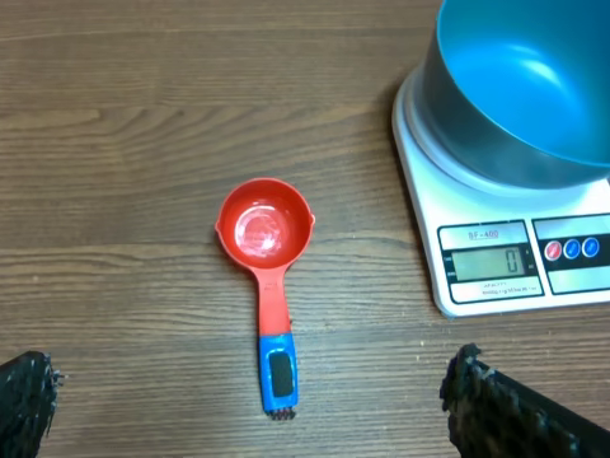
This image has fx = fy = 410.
(1) How far past the fingertips, in the pointing direction, is the red scoop at (263,227) (millimeters)? Roughly is fine.
Solution: 203 mm in the pointing direction.
(2) How far past the fingertips, in the pointing direction, is the blue bowl at (538,102) (millimeters)? Roughly is fine.
Solution: 261 mm in the pointing direction.
(3) How far past the fingertips, in the pointing direction, is the white scale at (531,249) (millimeters)? Roughly is fine.
Solution: 188 mm in the pointing direction.
(4) Is it a move to the right to line the TCP up with the white scale at (531,249)? (yes/no)
Solution: Yes.
(5) Say the move that gets the fingers lined up with the blue bowl at (538,102). Give it in millimeters. Roughly is fine.
Solution: 221 mm right and 21 mm up, roughly.
(6) Sideways move to line up with the red scoop at (263,227), please. Give it in millimeters. Roughly is fine.
Solution: Should be 6 mm right.
